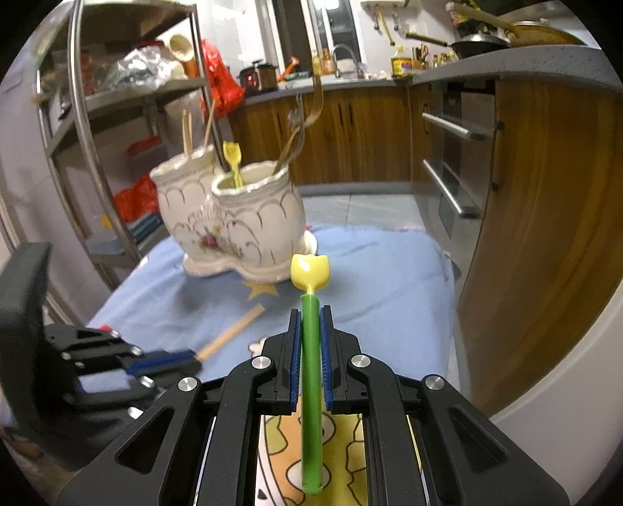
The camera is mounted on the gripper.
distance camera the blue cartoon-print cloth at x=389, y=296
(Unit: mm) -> Maybe 224 millimeters.
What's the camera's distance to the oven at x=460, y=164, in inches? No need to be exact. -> The oven at x=460, y=164 sits about 23 inches away.
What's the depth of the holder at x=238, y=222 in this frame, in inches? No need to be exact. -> Roughly 8 inches.
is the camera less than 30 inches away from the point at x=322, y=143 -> No.
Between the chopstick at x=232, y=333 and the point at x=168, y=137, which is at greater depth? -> That's the point at x=168, y=137.
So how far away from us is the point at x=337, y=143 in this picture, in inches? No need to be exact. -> Close to 55 inches.
